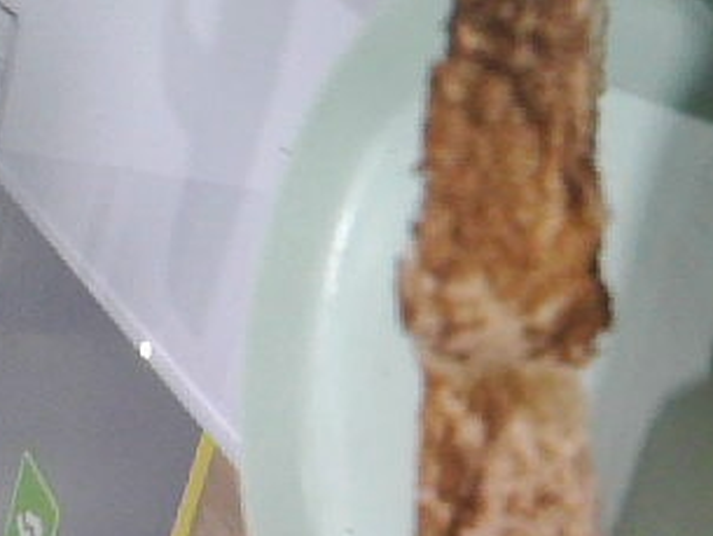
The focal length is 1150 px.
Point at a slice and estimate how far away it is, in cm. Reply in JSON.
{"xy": [510, 279], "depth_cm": 8.0}
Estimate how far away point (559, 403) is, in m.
0.089
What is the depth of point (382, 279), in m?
0.286
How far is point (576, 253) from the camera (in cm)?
8.2
